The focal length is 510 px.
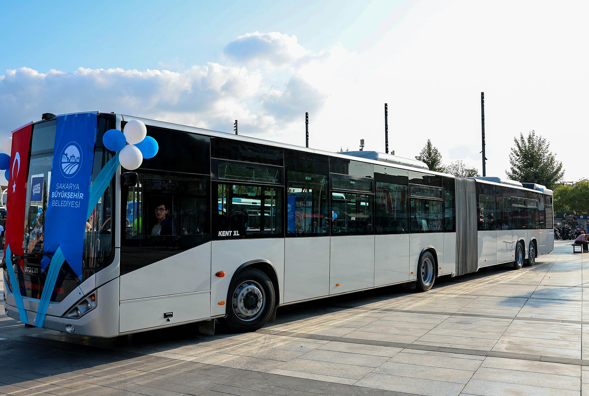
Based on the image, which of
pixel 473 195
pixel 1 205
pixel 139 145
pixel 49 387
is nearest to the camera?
pixel 49 387

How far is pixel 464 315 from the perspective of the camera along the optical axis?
31.8 ft

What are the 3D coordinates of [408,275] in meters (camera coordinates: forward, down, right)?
(12.57, 1.91, 2.81)

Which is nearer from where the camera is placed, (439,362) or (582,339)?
(439,362)

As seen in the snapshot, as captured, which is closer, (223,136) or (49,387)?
(49,387)

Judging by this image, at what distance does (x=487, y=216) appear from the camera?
17093 mm

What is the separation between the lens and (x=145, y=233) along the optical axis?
6.60m

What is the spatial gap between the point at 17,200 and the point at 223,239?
294 cm

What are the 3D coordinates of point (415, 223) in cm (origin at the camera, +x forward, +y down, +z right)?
(1293, 65, 306)

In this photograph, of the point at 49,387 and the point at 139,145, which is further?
the point at 139,145

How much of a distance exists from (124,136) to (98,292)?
195 centimetres

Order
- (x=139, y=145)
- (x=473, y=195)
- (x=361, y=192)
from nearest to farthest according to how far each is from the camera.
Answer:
(x=139, y=145), (x=361, y=192), (x=473, y=195)

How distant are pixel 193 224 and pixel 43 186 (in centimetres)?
205

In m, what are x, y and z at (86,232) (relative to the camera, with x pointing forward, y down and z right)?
(6.28, 0.43, -2.57)

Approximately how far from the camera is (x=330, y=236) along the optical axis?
9745mm

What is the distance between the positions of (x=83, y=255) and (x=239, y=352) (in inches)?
95.0

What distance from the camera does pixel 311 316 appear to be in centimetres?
983

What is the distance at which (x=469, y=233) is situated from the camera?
619 inches

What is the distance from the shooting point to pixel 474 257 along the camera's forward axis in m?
16.1

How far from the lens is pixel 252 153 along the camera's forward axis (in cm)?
822

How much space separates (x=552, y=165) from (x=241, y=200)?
39957 millimetres

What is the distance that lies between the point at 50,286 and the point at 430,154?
35434 millimetres

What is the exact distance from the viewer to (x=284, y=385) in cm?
551
